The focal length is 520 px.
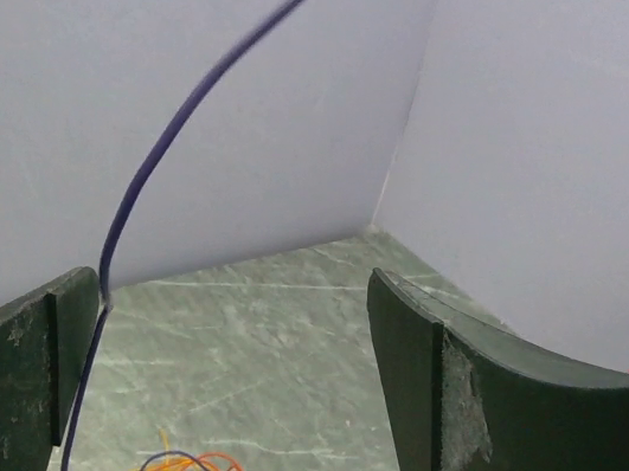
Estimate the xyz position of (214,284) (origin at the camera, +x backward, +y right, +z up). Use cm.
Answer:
(-61.3, -12.1, -5.9)

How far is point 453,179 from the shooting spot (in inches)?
27.47

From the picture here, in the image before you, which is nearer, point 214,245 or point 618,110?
point 618,110

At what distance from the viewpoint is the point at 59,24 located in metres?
0.423

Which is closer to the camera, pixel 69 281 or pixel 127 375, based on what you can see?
pixel 69 281

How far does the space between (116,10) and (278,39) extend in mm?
183

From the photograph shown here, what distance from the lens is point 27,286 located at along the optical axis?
1.745ft

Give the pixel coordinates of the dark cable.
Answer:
(135,184)

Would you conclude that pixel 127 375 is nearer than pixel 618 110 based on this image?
Yes

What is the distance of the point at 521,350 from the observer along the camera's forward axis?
0.089 meters

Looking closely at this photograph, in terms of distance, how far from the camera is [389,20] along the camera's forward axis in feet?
2.092

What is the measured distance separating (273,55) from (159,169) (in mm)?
181

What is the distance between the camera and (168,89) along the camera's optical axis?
1.689 feet

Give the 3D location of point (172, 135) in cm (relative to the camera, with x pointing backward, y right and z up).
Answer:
(-54.4, -15.5, 10.9)

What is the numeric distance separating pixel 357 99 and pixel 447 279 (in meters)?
0.270

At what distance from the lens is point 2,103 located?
42.8 centimetres

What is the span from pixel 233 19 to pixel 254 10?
0.98 inches

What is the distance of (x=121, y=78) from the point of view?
1.575ft
